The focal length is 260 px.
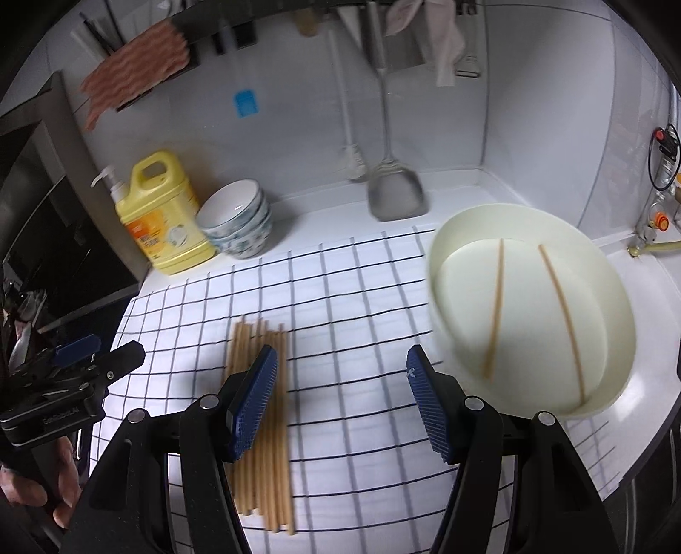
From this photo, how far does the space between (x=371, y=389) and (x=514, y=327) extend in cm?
17.3

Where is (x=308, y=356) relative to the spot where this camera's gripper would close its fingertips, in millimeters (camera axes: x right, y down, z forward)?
(-38, 38, 161)

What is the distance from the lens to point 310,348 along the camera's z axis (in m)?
0.296

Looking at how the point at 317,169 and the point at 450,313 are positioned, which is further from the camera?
the point at 317,169

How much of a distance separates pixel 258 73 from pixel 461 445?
453mm

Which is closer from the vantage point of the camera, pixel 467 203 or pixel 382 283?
pixel 382 283

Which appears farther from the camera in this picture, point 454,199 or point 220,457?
point 454,199

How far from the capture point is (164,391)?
0.278 meters

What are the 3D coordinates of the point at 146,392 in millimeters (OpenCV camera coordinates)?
(-279, 145, 277)

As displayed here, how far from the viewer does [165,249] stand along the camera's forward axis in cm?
37.8

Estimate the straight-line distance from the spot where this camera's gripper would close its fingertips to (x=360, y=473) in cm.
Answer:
15.3

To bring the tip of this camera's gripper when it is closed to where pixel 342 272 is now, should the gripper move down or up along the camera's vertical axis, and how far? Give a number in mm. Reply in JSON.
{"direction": "up", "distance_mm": 62}

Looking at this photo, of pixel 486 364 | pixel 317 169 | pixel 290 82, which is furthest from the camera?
pixel 317 169

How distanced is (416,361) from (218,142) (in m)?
0.433

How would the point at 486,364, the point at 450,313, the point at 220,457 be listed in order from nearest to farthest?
1. the point at 220,457
2. the point at 486,364
3. the point at 450,313

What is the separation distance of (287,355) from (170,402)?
0.583 ft

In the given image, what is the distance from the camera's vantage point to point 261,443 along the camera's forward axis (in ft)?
0.747

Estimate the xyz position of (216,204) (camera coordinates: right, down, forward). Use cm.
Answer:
(-20.7, -14.2, 38.3)

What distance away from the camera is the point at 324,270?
0.363 meters

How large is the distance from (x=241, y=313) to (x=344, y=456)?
0.751ft

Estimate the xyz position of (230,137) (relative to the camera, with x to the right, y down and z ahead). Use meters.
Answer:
(-0.181, -0.249, 0.345)

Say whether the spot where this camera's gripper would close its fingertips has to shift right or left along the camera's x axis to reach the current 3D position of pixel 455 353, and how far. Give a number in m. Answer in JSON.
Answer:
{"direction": "right", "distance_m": 0.089}

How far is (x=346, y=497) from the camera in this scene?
7.35 inches

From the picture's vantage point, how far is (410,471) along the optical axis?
0.195 metres

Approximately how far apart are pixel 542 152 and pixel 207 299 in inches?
22.50

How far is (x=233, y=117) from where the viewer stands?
1.055ft

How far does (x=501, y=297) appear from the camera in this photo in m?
0.272
